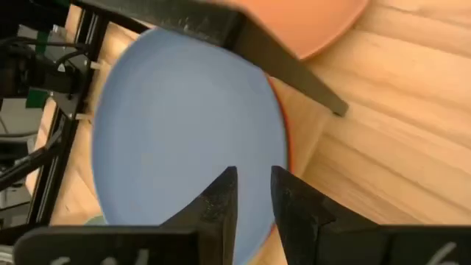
left/right shift for the bright blue plate located at (188, 118): Left 4.9 centimeters.
the bright blue plate located at (188, 118) ahead of fingertips along the tool axis: 10.1 centimeters.
